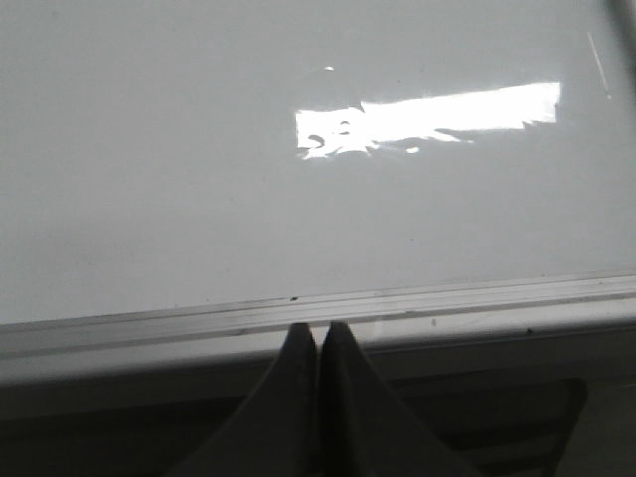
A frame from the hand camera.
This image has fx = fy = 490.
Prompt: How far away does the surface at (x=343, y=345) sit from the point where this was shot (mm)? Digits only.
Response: 98

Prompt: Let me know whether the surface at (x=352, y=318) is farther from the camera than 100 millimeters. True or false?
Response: true

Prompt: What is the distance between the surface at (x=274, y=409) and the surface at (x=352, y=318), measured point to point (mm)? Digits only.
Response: 93

